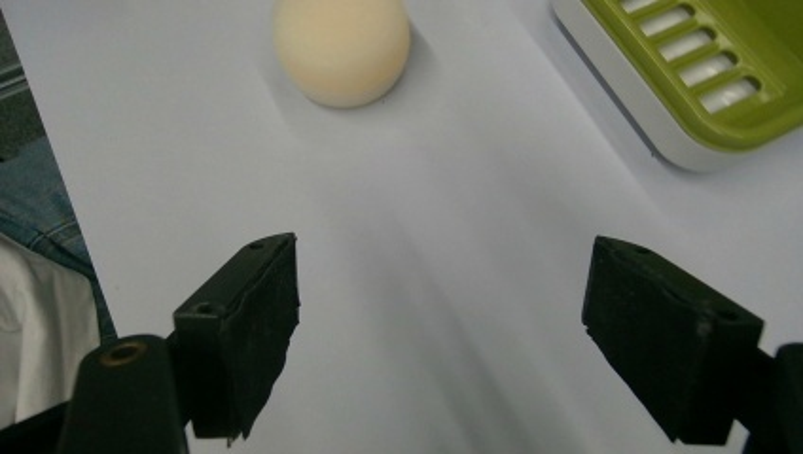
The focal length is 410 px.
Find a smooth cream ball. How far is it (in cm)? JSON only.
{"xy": [341, 38], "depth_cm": 18.1}
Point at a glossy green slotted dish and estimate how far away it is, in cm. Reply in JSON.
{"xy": [745, 33], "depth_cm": 21.0}
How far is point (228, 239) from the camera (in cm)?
19.5
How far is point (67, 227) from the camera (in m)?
0.30
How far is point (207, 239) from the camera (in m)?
0.20
